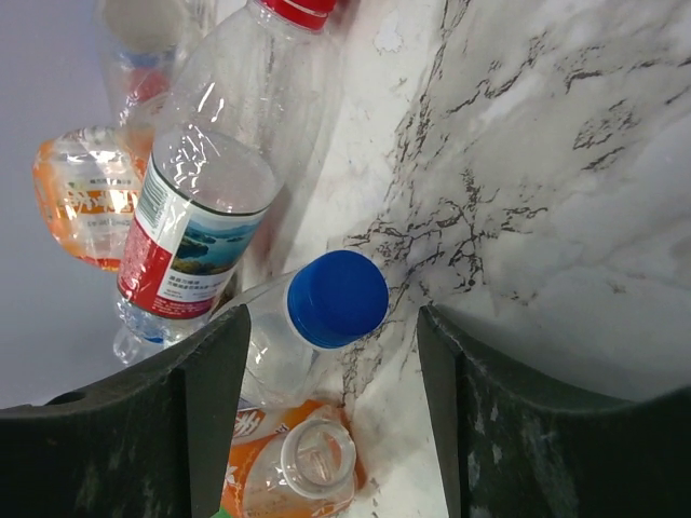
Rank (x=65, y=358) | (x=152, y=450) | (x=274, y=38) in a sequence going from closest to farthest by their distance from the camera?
1. (x=152, y=450)
2. (x=274, y=38)
3. (x=65, y=358)

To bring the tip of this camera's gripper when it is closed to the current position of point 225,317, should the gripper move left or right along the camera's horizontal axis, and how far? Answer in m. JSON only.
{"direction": "left", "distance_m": 0.033}

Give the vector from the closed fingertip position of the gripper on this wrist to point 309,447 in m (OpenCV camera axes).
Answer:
(-0.010, 0.057, 0.024)

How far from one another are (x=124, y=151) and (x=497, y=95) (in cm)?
28.7

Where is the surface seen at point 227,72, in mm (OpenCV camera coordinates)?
(-51, -79, 176)

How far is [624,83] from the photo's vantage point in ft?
0.293

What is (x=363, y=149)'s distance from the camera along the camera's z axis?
0.169 meters

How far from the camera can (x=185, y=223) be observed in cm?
19.3

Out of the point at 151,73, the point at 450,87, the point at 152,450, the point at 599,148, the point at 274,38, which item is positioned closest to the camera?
the point at 152,450

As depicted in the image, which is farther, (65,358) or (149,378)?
(65,358)

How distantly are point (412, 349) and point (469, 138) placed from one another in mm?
80

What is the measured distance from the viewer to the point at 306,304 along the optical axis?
0.132 metres

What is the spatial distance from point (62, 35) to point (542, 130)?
463 millimetres

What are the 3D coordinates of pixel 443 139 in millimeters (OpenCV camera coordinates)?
(30, -39, 134)

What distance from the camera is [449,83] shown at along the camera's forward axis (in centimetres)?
12.8

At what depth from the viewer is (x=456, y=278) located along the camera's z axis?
13.8 cm

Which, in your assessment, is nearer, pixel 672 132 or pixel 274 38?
pixel 672 132

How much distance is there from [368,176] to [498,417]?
12.0 centimetres

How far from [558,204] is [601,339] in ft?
0.113

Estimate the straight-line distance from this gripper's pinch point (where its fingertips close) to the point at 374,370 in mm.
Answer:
50

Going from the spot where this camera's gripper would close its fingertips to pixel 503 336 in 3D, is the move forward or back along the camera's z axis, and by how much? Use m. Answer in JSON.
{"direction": "back", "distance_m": 0.024}

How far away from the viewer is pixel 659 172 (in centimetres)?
8.6

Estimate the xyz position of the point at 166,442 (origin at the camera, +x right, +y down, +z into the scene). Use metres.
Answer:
(-0.035, 0.035, 0.081)

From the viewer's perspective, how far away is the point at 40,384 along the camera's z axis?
0.812 meters

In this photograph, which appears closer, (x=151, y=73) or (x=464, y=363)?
(x=464, y=363)

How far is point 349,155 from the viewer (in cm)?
17.8

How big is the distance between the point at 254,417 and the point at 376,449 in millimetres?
60
